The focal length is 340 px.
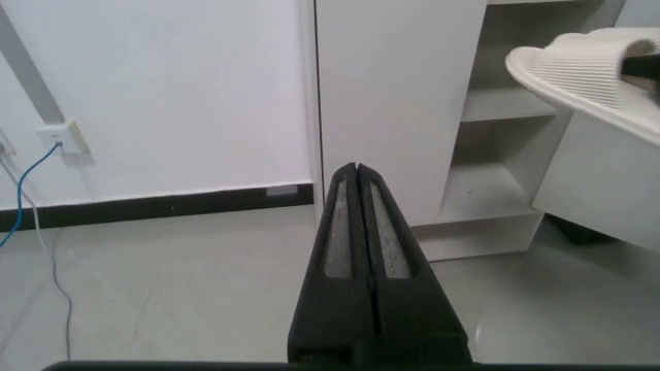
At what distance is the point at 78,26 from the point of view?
1.790 ft

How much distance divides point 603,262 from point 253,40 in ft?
2.699

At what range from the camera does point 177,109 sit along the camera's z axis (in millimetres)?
638

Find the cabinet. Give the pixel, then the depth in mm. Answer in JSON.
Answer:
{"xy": [402, 103], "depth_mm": 453}

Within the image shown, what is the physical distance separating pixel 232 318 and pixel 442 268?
0.417m

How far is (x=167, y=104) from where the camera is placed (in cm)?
63.1

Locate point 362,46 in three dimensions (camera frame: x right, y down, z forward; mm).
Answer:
(42, -171, 401)

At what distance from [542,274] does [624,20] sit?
1.522ft

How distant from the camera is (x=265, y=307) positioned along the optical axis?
60.8 cm

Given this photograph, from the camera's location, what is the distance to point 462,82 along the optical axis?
1.467 feet

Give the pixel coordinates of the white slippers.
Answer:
(583,63)

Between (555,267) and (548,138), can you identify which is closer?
(548,138)

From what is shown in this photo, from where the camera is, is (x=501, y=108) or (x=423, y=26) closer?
(x=423, y=26)

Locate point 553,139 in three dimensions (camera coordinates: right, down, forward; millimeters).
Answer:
(363, -80, 533)

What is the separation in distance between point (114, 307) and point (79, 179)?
28.2 centimetres

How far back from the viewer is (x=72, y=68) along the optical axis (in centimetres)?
57.8

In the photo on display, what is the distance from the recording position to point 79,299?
62.3 centimetres

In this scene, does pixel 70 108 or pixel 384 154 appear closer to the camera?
pixel 384 154

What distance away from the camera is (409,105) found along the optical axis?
0.456m
